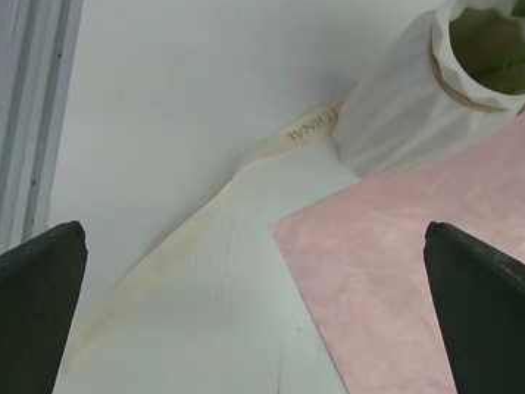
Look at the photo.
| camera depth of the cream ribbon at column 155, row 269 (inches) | 19 |
